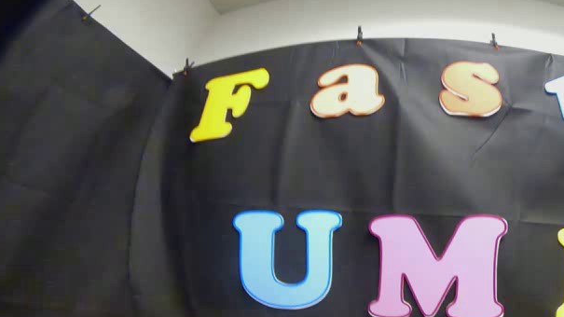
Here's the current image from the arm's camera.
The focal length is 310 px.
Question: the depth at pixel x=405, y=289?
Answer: 638 millimetres

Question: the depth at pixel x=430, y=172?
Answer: 754 millimetres

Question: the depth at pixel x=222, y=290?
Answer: 877 millimetres

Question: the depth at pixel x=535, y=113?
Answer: 705 millimetres

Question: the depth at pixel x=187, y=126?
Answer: 1205 millimetres

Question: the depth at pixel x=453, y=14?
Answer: 1145 millimetres

